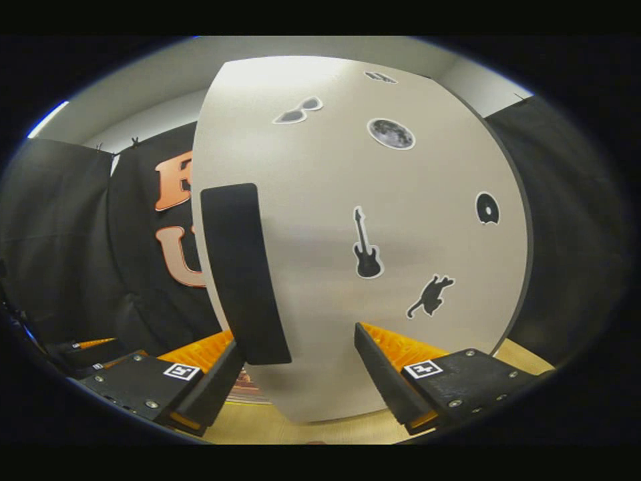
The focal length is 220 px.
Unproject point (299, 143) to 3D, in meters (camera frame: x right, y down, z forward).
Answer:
(-0.015, -0.090, 0.156)

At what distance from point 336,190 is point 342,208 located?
0.67 inches

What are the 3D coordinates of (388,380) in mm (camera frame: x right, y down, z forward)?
(34, 74, 75)

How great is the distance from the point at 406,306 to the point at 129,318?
1178 millimetres

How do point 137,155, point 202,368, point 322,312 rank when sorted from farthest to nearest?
point 137,155, point 322,312, point 202,368

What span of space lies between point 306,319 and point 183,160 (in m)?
0.90

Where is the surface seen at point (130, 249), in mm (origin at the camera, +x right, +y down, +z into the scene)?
(-865, 40, 682)

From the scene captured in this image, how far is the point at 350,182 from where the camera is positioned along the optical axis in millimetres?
160

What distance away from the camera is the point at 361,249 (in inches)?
6.35

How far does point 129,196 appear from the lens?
67.4 centimetres

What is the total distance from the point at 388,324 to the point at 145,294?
1.04 meters

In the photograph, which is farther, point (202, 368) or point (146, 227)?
point (146, 227)

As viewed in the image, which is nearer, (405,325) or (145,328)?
(405,325)

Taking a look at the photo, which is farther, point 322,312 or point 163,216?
point 163,216

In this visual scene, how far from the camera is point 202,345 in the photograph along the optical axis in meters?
0.10

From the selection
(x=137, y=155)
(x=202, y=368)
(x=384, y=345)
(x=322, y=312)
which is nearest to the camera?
(x=202, y=368)

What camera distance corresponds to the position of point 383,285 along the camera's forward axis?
16.4cm

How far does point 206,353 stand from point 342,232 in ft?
0.43

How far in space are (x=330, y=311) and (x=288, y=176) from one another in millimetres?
124

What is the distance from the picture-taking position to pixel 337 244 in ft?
0.52

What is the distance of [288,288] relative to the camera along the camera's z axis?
0.506ft

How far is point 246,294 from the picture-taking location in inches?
4.33

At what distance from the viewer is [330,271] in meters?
0.16
